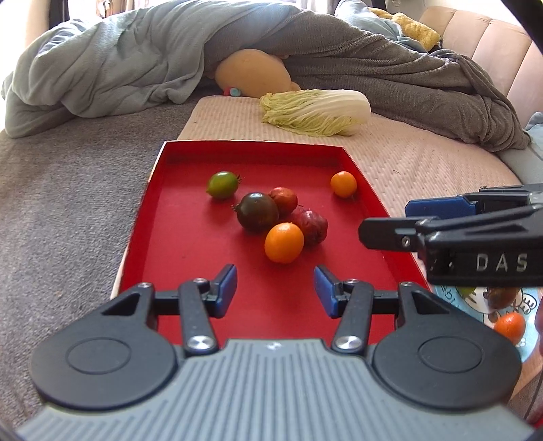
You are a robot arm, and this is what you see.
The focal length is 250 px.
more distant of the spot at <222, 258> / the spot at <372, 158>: spot at <372, 158>
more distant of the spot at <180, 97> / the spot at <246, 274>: spot at <180, 97>
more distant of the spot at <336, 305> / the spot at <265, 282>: spot at <265, 282>
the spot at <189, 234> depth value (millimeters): 230
